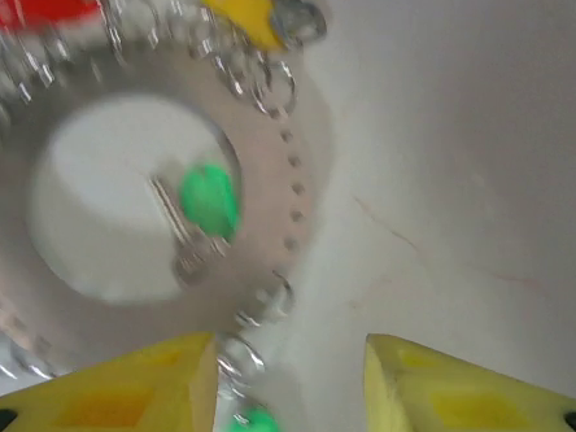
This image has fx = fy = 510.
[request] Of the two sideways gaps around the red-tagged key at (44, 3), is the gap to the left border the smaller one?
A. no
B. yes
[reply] B
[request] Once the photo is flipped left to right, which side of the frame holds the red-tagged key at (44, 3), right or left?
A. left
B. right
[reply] B
